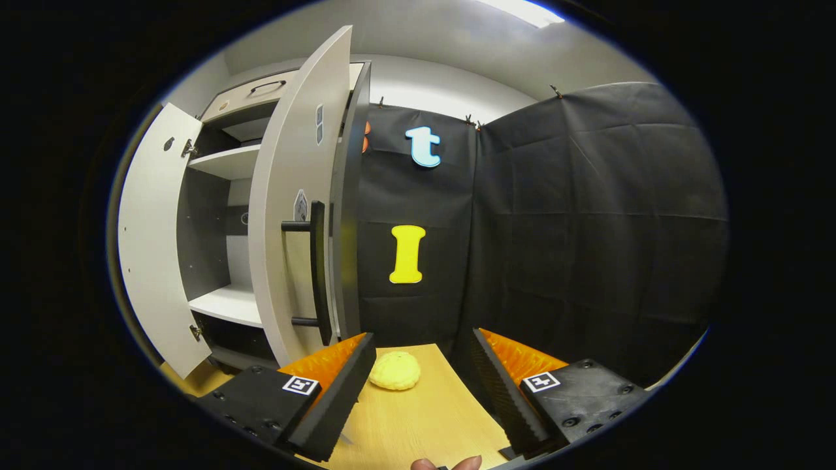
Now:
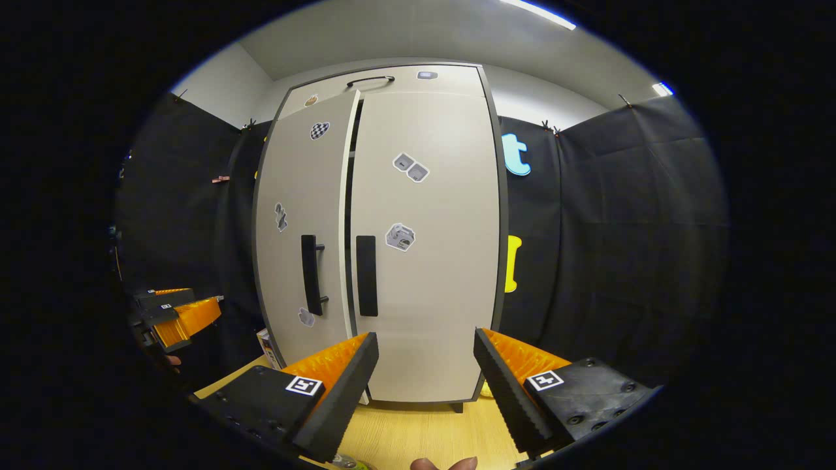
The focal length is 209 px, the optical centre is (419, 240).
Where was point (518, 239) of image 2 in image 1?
[421, 230]
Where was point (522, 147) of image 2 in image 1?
[435, 140]
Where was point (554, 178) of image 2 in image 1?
[468, 170]
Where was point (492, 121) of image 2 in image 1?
[350, 111]
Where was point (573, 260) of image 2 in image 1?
[484, 251]
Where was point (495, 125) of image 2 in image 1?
[351, 114]
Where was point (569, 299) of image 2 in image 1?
[482, 291]
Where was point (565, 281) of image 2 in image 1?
[476, 272]
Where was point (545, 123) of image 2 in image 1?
[468, 117]
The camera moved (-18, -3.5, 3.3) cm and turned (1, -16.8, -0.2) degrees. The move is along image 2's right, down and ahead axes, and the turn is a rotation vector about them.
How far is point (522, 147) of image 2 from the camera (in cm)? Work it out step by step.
In image 1: (435, 140)
Lens distortion: too large to triangulate
Estimated depth ≈ 95.6 cm
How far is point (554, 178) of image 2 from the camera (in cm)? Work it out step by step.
In image 1: (468, 170)
Lens distortion: too large to triangulate
Estimated depth ≈ 98.4 cm
